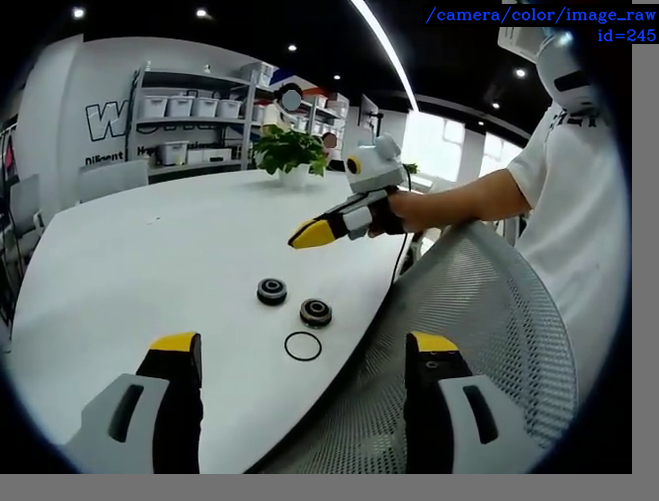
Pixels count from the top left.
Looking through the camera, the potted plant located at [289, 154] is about 0.89m away.
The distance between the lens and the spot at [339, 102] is 3.92m.
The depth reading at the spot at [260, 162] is 1.00m.
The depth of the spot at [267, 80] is 2.32m.
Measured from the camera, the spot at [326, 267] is 0.40m away.
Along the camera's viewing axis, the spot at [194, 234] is 0.44m out.
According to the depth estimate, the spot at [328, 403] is 0.18m from the camera.
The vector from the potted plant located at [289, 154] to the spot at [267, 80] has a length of 2.45m.
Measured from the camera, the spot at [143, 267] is 0.29m away.
